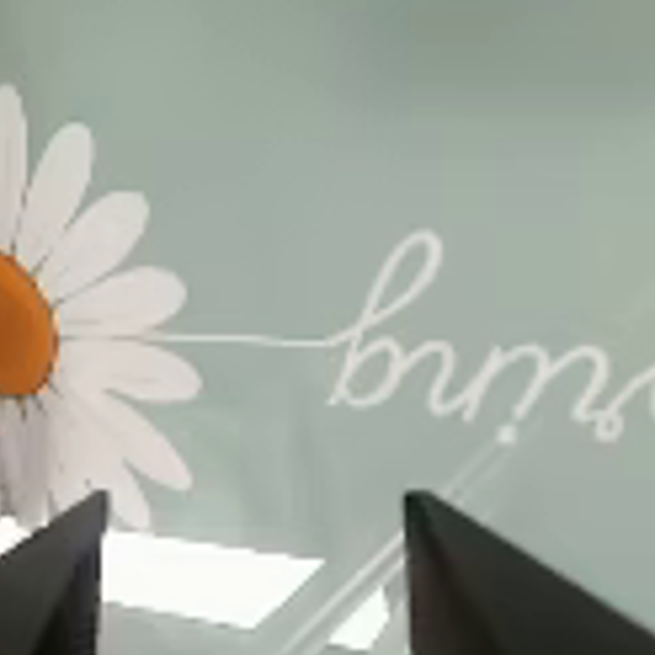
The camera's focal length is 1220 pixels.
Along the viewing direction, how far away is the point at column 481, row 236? 23 centimeters
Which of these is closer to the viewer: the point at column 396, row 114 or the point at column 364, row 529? the point at column 396, row 114
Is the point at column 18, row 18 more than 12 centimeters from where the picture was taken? yes
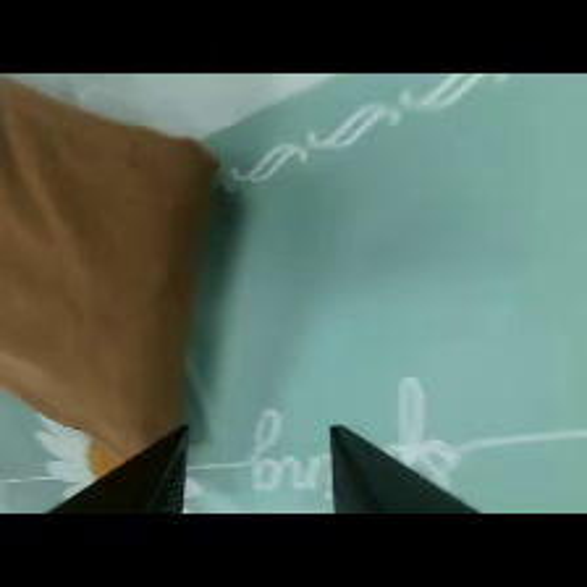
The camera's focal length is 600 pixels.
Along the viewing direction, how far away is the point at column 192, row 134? 24 centimeters
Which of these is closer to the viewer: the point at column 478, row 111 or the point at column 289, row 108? the point at column 478, row 111
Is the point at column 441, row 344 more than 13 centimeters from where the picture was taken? yes
